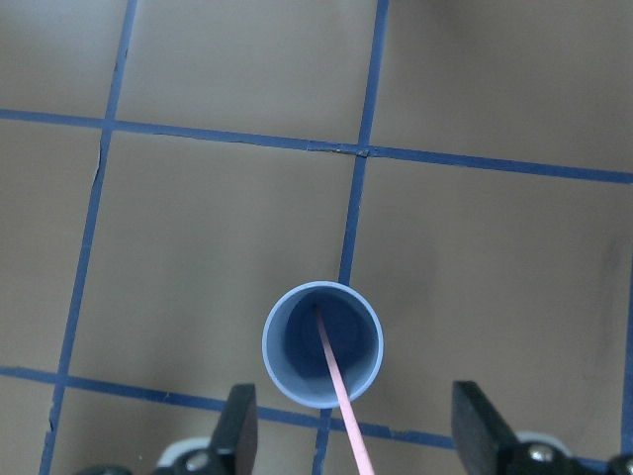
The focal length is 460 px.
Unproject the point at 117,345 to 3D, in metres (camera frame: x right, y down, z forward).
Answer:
(-0.186, 0.101, 0.413)

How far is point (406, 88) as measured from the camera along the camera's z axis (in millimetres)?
419

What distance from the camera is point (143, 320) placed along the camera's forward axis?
414 millimetres

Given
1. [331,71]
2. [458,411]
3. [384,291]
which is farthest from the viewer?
[331,71]

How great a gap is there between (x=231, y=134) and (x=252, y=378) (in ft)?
0.73

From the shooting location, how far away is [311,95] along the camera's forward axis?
426mm

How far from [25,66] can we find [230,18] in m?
0.21

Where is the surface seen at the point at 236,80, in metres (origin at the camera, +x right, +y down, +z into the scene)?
(-0.081, -0.146, 0.434)

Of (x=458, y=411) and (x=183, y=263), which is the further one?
(x=183, y=263)

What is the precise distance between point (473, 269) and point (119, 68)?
38.5cm

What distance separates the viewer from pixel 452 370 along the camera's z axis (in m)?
0.39

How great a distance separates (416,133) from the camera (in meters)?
0.41

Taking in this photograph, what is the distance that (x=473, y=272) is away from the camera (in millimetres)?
395

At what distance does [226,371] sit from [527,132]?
13.42 inches

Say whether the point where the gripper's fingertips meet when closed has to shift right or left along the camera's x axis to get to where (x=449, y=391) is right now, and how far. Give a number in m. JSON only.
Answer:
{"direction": "right", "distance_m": 0.096}

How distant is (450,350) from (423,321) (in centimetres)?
3.3

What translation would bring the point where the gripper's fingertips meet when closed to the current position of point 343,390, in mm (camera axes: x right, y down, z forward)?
(3, 38, 129)

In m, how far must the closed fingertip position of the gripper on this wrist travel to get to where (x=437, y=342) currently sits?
0.25

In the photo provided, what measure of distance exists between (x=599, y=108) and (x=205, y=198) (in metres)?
0.36

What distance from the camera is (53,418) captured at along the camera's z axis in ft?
1.35

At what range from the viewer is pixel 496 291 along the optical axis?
0.39 metres

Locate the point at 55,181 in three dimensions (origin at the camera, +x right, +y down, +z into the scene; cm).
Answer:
(-25.6, -5.1, 43.7)

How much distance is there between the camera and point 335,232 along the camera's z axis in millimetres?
409

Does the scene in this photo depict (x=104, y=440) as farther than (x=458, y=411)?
Yes

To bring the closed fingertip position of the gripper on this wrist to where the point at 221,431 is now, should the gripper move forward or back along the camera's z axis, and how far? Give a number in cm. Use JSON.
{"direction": "back", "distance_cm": 3.9}

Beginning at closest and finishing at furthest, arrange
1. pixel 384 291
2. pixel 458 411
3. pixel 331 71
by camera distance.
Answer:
pixel 458 411 < pixel 384 291 < pixel 331 71
